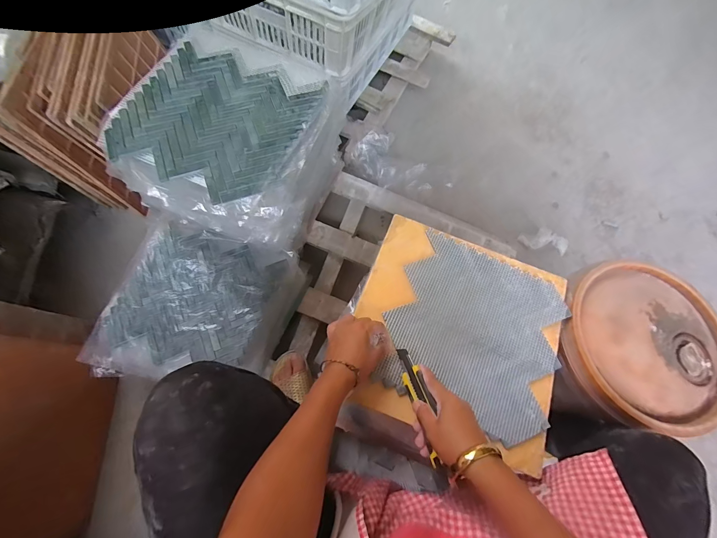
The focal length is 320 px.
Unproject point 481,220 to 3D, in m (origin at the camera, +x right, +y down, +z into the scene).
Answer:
(0.372, -0.147, 0.966)

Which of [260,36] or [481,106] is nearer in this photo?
[260,36]

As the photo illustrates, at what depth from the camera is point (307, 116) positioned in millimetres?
551

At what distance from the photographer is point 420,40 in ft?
3.436

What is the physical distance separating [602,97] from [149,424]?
1.618m

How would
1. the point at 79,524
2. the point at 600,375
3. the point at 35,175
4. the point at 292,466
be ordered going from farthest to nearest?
the point at 35,175 > the point at 79,524 > the point at 600,375 > the point at 292,466

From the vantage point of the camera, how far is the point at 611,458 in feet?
1.303

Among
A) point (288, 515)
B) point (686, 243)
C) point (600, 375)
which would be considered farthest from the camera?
point (686, 243)

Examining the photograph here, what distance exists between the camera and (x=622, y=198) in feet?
3.381

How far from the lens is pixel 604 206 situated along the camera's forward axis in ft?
3.322

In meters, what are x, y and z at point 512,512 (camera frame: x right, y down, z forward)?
(0.146, 0.232, 0.302)

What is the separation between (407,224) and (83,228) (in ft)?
2.477

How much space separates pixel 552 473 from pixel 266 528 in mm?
396

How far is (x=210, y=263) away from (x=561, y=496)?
68.8cm

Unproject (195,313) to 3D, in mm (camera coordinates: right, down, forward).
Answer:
(-322, 88, 626)

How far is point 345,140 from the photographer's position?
90.3cm

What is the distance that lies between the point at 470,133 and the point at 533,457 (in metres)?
0.951

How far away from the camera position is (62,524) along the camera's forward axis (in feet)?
1.928

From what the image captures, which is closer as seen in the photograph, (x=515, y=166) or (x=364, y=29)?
(x=364, y=29)

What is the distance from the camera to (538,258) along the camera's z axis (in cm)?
90.3

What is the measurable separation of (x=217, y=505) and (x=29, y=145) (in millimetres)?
720

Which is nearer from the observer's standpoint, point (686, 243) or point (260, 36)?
point (260, 36)

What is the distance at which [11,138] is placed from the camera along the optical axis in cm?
56.4
